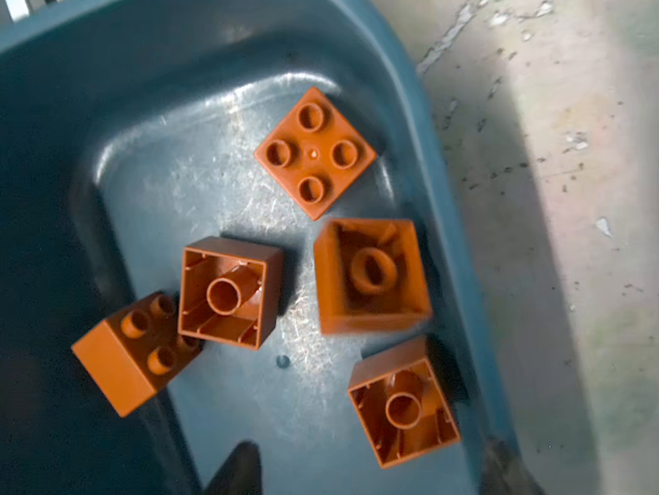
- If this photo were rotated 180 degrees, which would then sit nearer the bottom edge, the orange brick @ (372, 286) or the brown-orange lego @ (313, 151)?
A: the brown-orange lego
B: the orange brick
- A
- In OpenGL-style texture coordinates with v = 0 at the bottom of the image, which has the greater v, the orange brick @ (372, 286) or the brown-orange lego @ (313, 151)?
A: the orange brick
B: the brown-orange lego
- B
